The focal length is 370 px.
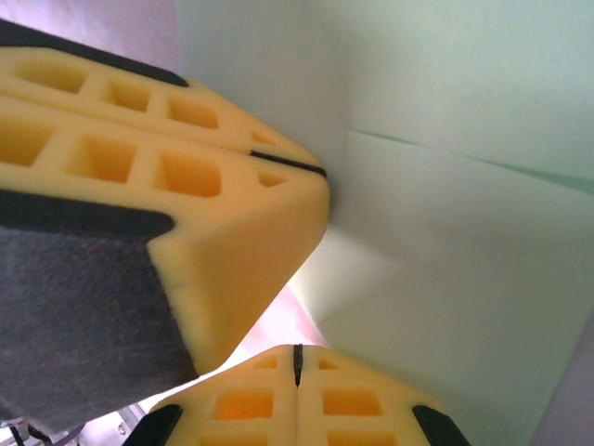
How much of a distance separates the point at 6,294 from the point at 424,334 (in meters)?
0.069

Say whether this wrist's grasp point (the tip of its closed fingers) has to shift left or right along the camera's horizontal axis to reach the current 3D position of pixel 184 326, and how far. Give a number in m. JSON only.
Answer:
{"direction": "left", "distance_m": 0.017}

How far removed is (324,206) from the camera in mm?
74

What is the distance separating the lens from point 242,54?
8.3 cm

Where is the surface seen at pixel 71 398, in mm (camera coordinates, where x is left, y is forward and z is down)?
(37, 60, 28)

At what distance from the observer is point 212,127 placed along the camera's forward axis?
75mm

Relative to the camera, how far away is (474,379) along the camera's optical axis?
0.229 feet

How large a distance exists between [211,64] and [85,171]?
0.051 meters

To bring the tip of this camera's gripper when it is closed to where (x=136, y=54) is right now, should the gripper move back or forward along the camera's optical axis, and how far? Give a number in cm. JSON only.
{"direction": "forward", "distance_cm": 1.9}

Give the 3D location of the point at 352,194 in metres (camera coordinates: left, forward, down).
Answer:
(-0.011, 0.075, -0.007)

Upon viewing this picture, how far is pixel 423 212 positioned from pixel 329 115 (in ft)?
0.086

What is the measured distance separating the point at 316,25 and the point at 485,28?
3.0cm

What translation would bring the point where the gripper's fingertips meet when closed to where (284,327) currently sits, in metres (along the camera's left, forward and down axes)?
(0.004, 0.014, -0.006)

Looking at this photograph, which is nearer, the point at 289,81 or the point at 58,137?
the point at 58,137

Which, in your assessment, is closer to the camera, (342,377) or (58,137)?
(58,137)

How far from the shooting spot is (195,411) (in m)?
0.062

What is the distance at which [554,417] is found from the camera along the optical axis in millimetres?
62

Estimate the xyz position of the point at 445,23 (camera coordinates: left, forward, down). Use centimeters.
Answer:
(-2.2, 5.3, -3.0)

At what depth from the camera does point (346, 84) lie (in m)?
0.067

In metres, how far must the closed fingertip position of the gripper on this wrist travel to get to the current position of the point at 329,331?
0.011

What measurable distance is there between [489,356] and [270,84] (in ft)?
0.229

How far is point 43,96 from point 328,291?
68 mm

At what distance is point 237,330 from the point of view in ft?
0.209

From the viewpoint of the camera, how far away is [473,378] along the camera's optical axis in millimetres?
70
